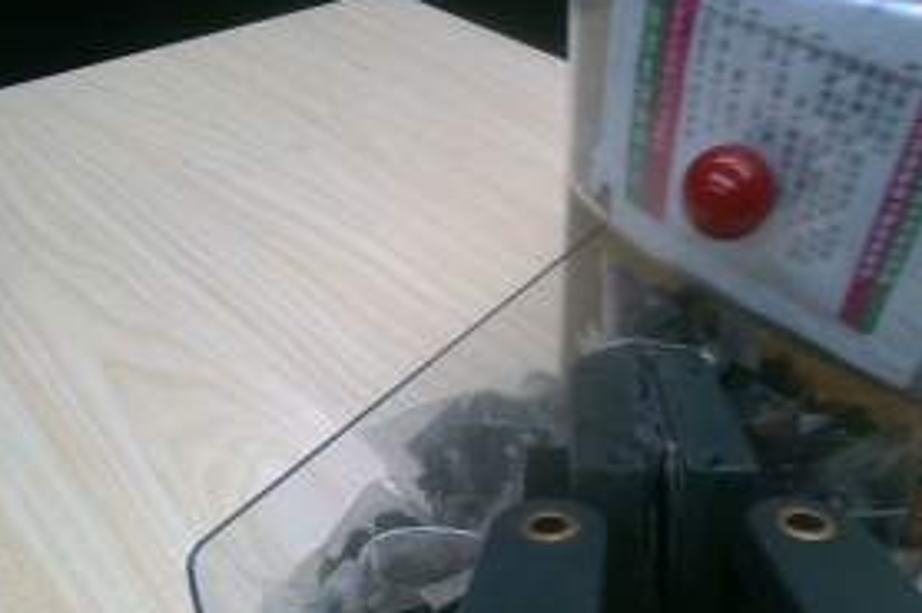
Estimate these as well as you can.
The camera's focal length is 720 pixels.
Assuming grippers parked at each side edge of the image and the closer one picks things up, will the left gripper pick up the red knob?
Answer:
No.
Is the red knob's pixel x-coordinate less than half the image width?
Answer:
No.
